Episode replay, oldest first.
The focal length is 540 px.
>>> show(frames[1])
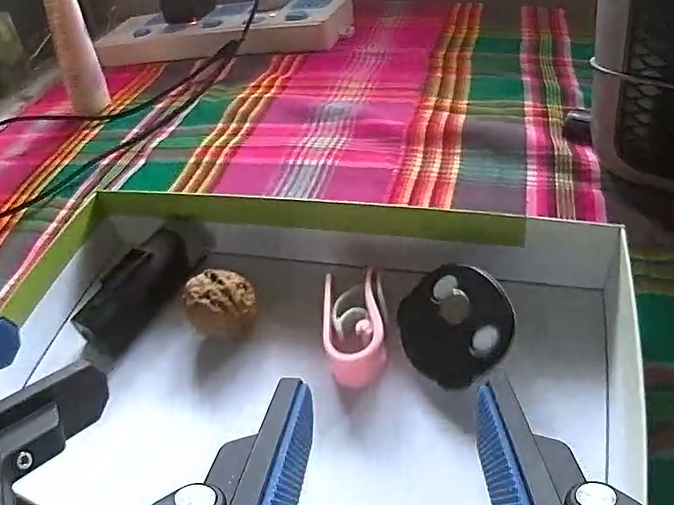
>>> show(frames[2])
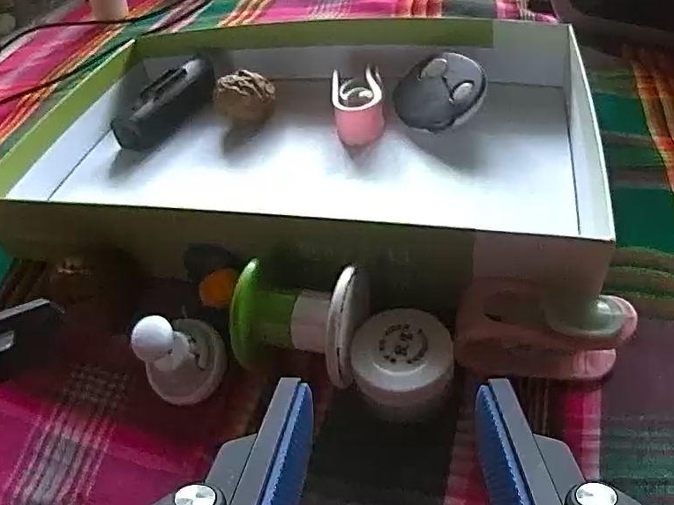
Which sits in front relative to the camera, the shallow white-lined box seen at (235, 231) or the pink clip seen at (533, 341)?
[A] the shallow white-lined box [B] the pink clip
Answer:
[B]
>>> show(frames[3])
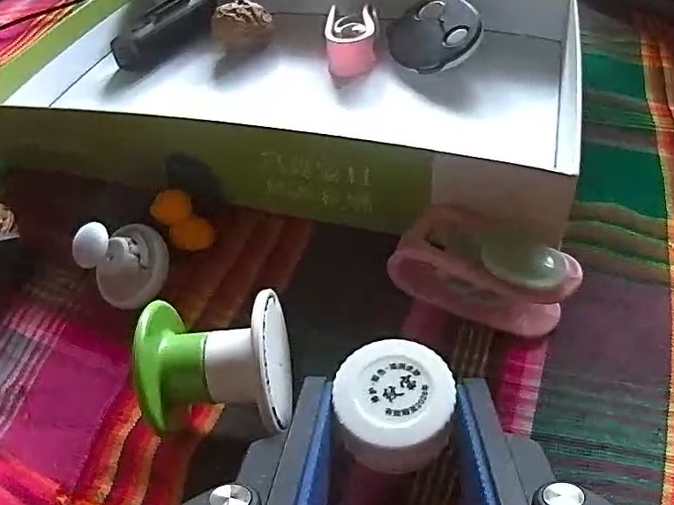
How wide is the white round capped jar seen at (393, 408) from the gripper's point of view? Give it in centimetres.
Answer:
2.6 cm.
